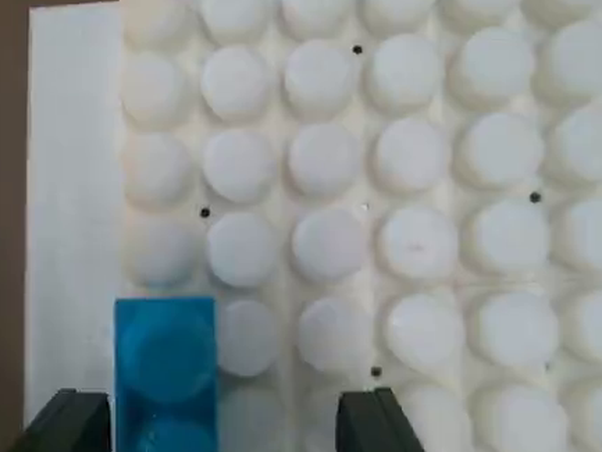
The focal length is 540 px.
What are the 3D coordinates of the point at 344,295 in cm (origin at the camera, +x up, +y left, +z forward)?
(-2.5, -1.5, 19.7)

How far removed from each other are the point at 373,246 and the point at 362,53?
0.252 ft

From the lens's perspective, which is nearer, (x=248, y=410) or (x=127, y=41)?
(x=248, y=410)

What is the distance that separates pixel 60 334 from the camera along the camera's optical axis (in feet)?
0.692

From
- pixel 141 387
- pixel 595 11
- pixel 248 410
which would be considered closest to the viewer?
pixel 141 387

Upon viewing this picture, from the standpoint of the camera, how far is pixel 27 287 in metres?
0.216

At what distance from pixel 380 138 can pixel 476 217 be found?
0.143 feet

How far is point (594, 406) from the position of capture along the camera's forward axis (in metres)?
0.186

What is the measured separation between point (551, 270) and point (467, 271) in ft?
0.097

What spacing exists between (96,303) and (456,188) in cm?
14.7

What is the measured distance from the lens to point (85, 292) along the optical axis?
0.696ft

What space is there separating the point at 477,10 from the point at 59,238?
0.607 feet

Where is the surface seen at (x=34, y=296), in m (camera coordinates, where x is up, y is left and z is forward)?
(-0.029, 0.110, 0.214)

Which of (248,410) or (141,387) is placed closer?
(141,387)

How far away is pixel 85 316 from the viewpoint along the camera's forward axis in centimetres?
21.1

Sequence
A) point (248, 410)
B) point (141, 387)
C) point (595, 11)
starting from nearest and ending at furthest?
point (141, 387)
point (248, 410)
point (595, 11)

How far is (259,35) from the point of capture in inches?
8.12

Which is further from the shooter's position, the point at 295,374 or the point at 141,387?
the point at 295,374

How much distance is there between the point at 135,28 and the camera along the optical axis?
20.2cm

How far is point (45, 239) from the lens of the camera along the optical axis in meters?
0.216

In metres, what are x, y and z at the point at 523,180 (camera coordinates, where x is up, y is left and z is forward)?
(0.016, -0.078, 0.196)

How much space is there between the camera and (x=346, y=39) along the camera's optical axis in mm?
213

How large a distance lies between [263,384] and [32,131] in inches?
5.68
